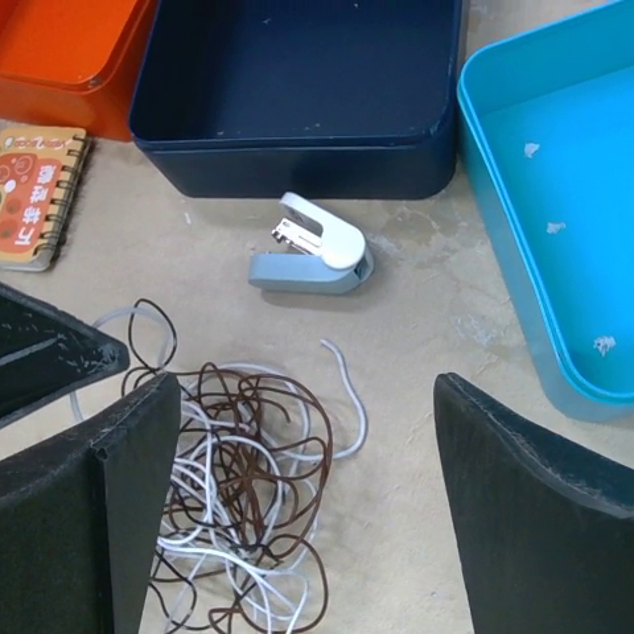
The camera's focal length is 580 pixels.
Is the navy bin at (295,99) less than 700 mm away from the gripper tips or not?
yes
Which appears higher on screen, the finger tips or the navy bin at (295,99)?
the navy bin at (295,99)
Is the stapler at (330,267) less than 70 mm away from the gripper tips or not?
no
